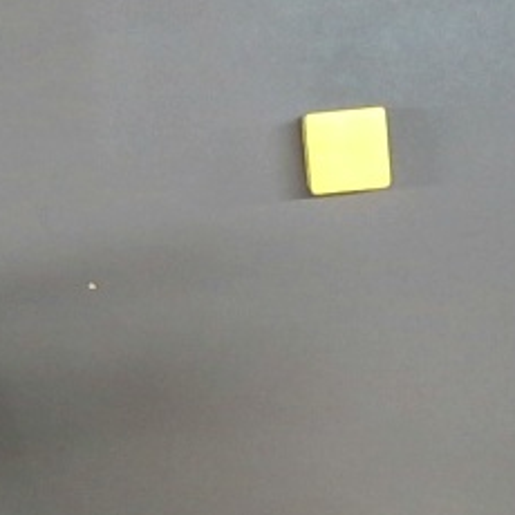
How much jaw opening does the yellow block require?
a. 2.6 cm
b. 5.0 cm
b
